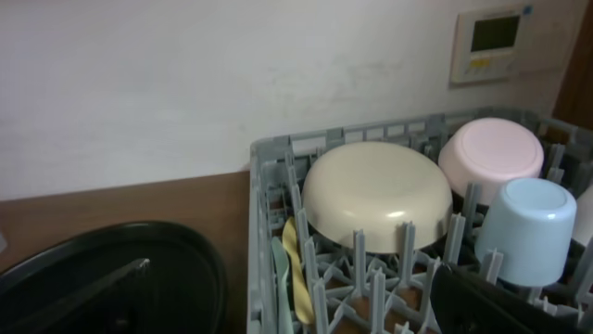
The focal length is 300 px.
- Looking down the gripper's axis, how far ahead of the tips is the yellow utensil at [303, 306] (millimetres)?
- 149 millimetres or so.
